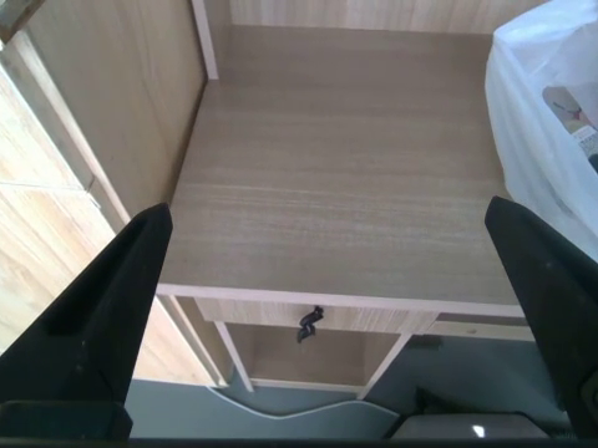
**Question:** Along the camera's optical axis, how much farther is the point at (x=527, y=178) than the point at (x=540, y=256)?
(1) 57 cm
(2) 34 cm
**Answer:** (2)

